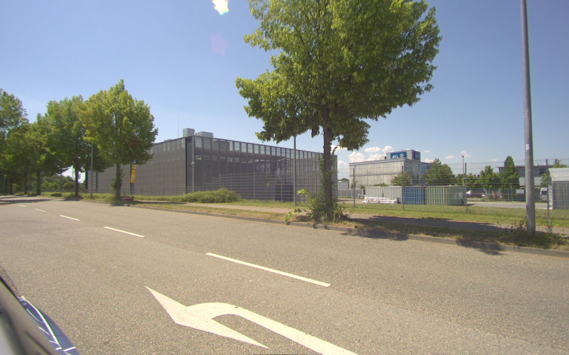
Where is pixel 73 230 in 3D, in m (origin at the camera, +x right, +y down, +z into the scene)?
(-6.73, 1.71, 9.64)

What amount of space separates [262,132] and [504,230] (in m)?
7.81

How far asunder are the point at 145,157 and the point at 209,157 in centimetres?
1617

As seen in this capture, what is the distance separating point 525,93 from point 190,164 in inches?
1349

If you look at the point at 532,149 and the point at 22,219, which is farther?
the point at 22,219

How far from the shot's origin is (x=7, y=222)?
39.2 feet

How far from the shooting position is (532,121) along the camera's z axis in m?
6.20

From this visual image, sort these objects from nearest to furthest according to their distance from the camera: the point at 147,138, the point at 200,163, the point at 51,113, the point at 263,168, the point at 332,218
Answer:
the point at 332,218
the point at 147,138
the point at 51,113
the point at 200,163
the point at 263,168

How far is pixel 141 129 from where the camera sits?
71.1ft

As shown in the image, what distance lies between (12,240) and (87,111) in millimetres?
15333

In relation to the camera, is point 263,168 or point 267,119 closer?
point 267,119

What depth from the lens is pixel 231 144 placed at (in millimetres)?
40599

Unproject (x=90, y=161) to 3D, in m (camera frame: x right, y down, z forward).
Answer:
(-17.92, -1.41, 28.01)

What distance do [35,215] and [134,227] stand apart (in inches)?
341

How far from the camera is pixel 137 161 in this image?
21.6m

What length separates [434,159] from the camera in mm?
79805

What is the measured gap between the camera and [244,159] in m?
42.2

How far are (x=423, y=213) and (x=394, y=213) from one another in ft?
3.63

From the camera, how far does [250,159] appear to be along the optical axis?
141 feet

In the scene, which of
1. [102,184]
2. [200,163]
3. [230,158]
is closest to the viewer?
[200,163]

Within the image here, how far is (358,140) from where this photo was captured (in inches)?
429

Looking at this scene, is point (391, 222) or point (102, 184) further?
point (102, 184)

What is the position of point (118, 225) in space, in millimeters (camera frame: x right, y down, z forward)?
(-5676, 1678, 10382)
